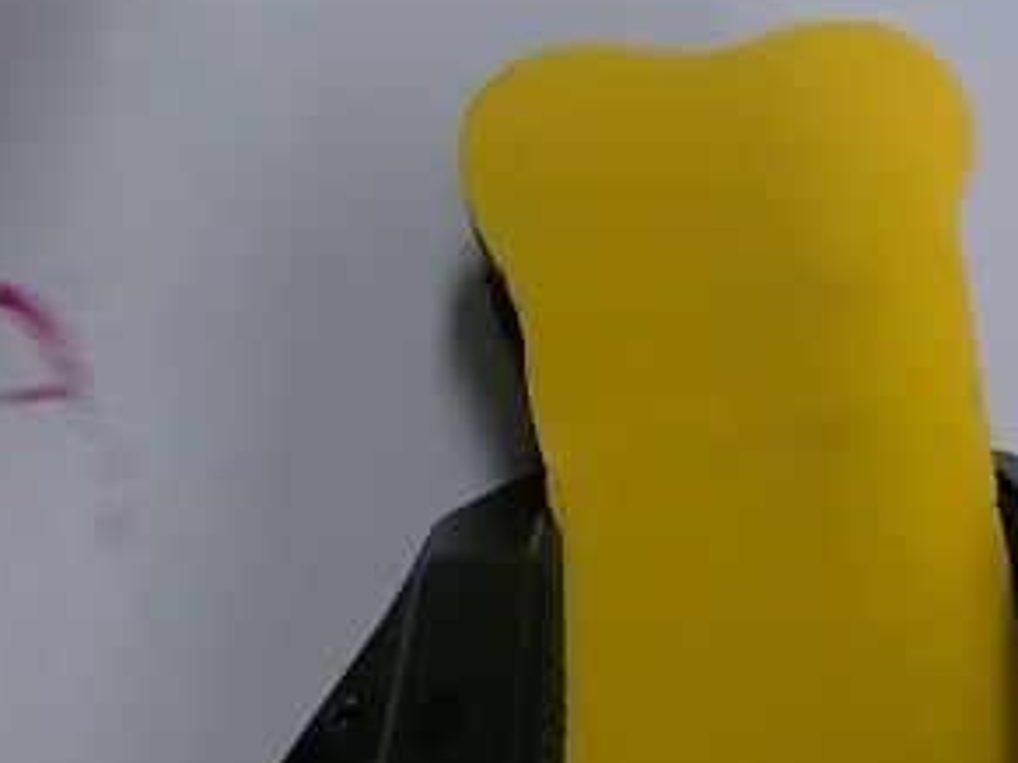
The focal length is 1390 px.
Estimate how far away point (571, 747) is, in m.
0.085
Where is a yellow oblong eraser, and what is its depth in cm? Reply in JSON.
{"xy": [718, 229], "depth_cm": 9.7}
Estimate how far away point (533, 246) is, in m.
0.098
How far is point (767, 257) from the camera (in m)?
0.096
